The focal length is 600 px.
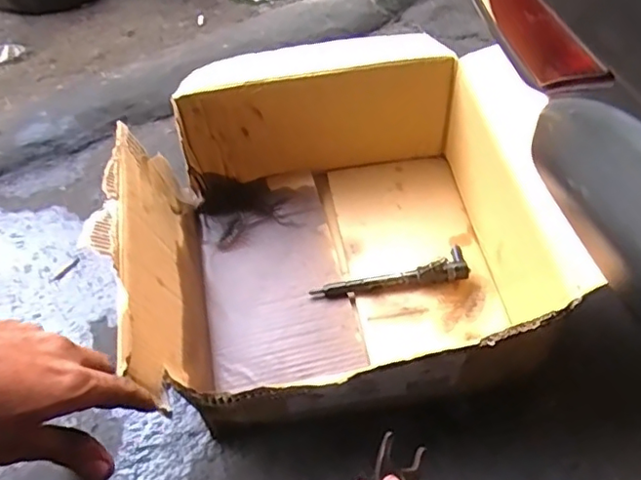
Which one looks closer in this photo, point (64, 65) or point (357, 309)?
point (357, 309)

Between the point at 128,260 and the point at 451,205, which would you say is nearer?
the point at 128,260

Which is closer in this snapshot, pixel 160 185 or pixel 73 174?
pixel 160 185

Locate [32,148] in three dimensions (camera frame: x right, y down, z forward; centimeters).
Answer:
(-49.4, -15.7, 102.4)

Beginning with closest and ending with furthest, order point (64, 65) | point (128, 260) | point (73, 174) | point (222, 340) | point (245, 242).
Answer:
1. point (128, 260)
2. point (222, 340)
3. point (245, 242)
4. point (73, 174)
5. point (64, 65)

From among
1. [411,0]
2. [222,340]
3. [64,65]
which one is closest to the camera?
[222,340]

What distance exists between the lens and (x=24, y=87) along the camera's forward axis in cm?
111.6

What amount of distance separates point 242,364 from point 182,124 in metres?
0.356

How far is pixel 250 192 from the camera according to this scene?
0.965 m

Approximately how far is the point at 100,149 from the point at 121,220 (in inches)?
14.93

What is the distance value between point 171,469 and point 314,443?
7.04 inches

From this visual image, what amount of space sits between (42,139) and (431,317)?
2.377 feet

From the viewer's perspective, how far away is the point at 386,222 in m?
0.922

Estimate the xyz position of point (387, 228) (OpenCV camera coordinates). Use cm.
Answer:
(10.3, -1.7, 91.4)

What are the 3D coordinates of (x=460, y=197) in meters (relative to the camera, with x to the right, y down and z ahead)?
(0.220, -0.067, 0.943)

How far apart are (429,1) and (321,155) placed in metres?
0.496

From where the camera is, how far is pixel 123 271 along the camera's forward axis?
2.188 feet

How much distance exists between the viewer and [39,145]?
1029 mm

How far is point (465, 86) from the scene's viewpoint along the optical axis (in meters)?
0.875

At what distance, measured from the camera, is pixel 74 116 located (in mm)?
1057

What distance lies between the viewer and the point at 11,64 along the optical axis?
115.8cm

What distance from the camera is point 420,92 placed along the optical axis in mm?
909

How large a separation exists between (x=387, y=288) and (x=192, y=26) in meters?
0.783
